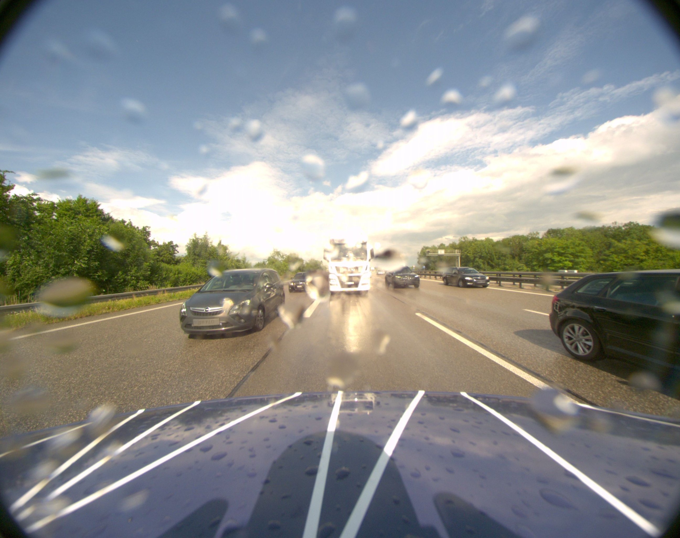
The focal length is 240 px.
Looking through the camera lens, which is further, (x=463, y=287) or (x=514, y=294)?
(x=463, y=287)

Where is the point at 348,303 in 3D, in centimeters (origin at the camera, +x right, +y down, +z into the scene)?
(35, 151, 1160)

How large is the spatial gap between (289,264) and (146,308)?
2269 inches

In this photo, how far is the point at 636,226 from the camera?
79517mm

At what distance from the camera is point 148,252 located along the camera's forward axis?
16.9 meters

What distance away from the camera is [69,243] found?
12329mm

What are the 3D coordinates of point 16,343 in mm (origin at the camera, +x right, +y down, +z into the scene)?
(-8636, 1912, 6356)

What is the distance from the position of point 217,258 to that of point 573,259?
6334cm

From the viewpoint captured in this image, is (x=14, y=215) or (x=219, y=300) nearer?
(x=219, y=300)

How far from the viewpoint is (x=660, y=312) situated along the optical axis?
9.77ft

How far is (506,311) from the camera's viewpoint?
841cm

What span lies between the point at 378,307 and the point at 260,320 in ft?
17.2

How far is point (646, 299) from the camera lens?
10.1ft

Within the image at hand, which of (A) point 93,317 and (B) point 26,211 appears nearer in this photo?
(A) point 93,317

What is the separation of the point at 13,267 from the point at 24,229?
6004mm

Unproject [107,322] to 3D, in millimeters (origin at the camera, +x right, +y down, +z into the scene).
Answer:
(-8693, 1877, 8893)

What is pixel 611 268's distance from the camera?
4314cm

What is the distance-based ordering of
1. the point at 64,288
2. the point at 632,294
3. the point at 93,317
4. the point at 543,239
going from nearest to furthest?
the point at 632,294 → the point at 93,317 → the point at 64,288 → the point at 543,239

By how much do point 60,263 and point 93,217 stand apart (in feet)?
34.3

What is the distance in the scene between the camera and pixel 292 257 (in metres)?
70.6

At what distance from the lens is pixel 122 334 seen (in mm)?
6859

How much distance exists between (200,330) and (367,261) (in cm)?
1000

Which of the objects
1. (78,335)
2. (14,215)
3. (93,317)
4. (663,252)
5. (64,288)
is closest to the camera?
(78,335)
